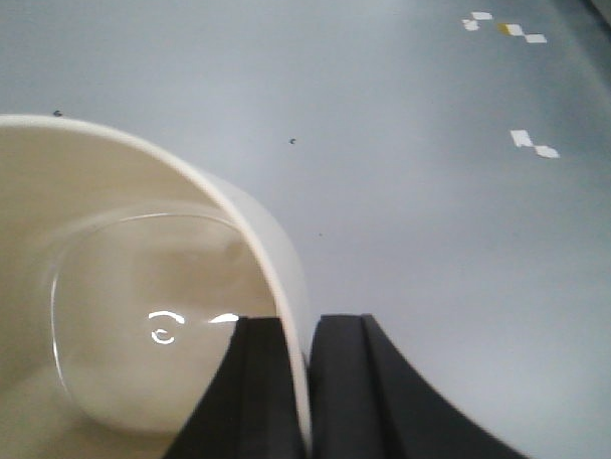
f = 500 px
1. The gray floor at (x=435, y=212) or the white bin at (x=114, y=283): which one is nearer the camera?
The white bin.
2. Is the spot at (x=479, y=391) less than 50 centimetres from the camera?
No.
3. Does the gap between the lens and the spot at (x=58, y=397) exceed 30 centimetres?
No.
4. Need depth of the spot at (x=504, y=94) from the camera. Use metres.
Roughly 1.602 metres.
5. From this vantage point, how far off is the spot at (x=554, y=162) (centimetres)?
Roughly 140.3 centimetres.
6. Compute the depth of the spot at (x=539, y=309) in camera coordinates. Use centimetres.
Roughly 113.1 centimetres.
